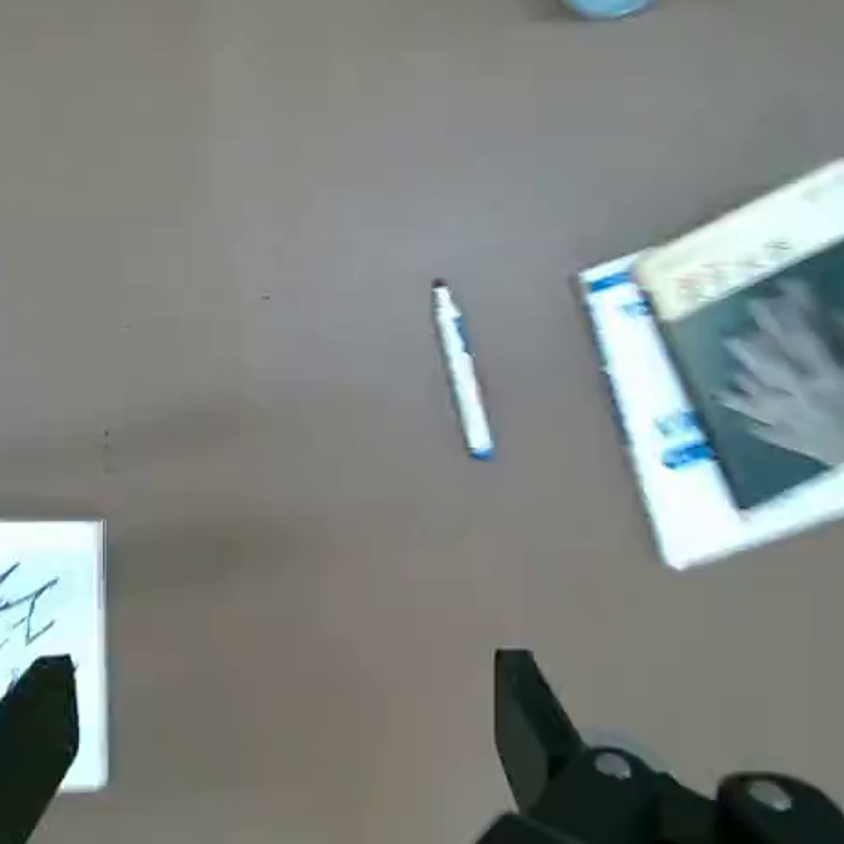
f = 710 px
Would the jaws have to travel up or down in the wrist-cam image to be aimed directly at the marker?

To face the marker head-on, the arm should shift in its camera frame up.

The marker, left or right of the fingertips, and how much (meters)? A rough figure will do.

Measured left/right from the fingertips, the marker sits 0.09 m to the right.

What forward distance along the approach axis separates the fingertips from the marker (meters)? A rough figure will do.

Along where the gripper points, the separation between its tips and the marker is 0.38 m.

